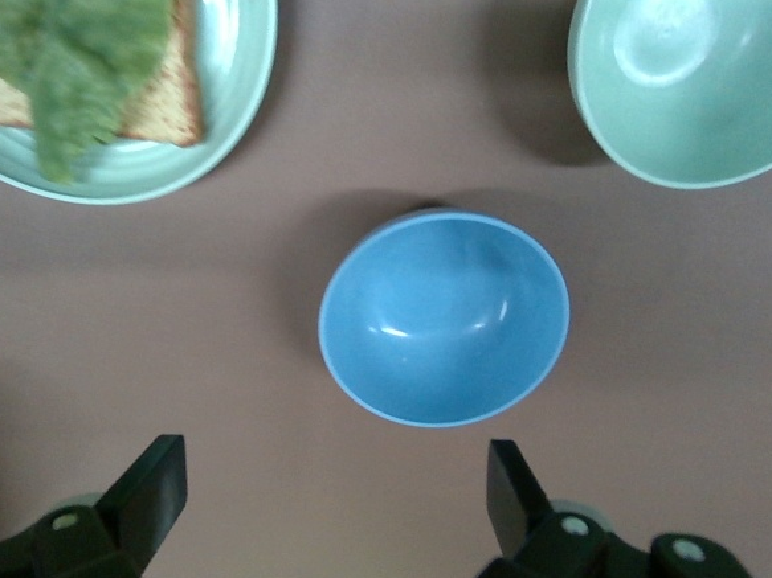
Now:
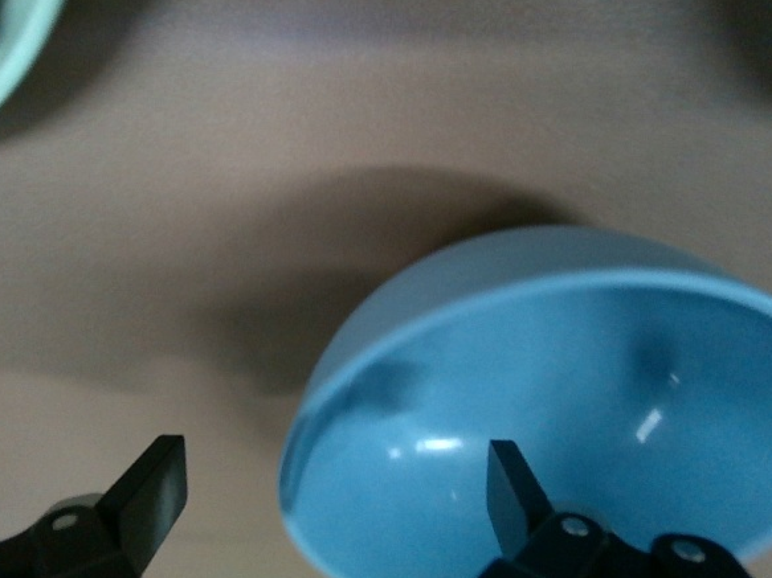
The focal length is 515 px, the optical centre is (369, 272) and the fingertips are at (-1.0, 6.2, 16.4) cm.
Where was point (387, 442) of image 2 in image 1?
[368, 322]
